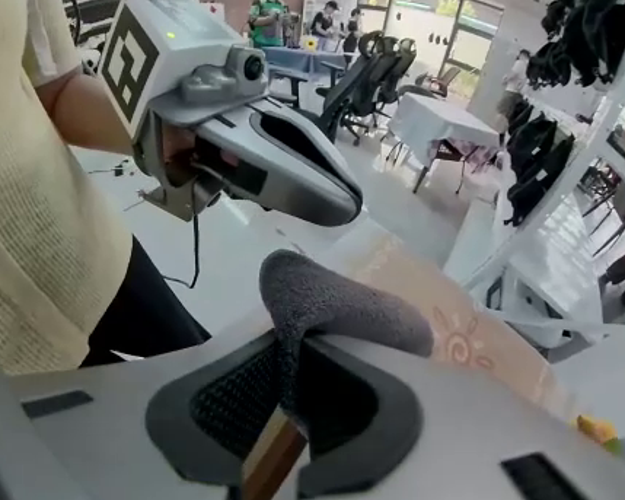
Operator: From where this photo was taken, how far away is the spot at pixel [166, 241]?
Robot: The camera is 114.6 cm from the spot at pixel [166, 241].
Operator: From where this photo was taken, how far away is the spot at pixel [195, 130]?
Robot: I'd estimate 10.0 cm.
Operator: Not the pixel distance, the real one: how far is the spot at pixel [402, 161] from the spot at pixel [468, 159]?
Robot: I'd say 65.1 cm.
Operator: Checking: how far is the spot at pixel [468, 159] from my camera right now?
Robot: The camera is 164.3 cm from the spot at pixel [468, 159].
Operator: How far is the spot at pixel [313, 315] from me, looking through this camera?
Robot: 10.3 cm.
